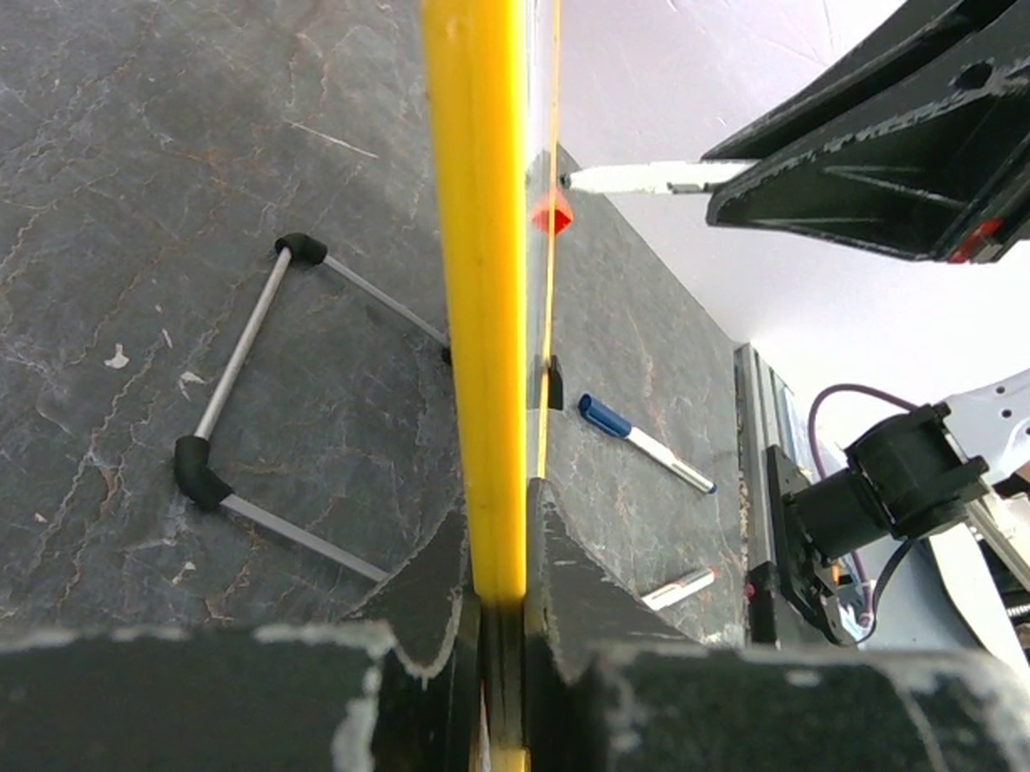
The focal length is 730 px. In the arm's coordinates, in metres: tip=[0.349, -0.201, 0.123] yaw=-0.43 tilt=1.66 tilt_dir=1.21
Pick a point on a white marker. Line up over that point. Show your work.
White marker: pixel (694, 581)
Where the gripper would land: (248, 689)
Error right in the picture ~ 0.255 m
Error up in the picture ~ 0.144 m
Picture right, in the arm's axes = (cos(yaw), sin(yaw)) = (cos(-0.43), sin(-0.43)) = (0.909, -0.417)
Picture up, in the arm's axes = (-sin(yaw), cos(yaw)) = (0.417, 0.909)
Move = error right * picture right + error up * picture up = 0.255 * (0.909, -0.417) + 0.144 * (0.417, 0.909) = (0.292, 0.025) m
Goal = tip + move = (0.349, -0.201) + (0.292, 0.025) = (0.641, -0.176) m
Distance to move = sqrt(0.292**2 + 0.025**2) = 0.293 m
Lined up before moving (within 0.02 m)? 0.293 >= 0.02, so no
